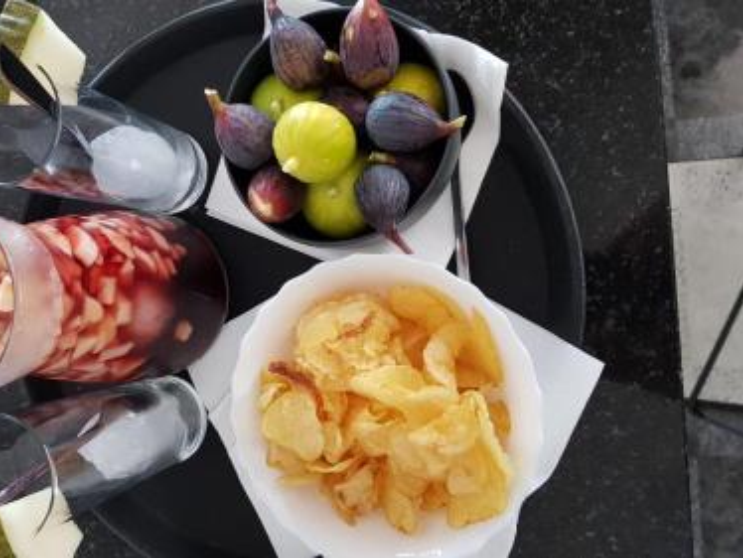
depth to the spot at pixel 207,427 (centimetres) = 102.5
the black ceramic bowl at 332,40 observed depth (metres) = 0.939
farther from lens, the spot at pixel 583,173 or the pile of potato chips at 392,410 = spot at pixel 583,173
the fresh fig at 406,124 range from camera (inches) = 34.2
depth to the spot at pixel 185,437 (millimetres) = 1015
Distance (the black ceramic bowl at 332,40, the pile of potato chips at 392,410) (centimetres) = 23.9
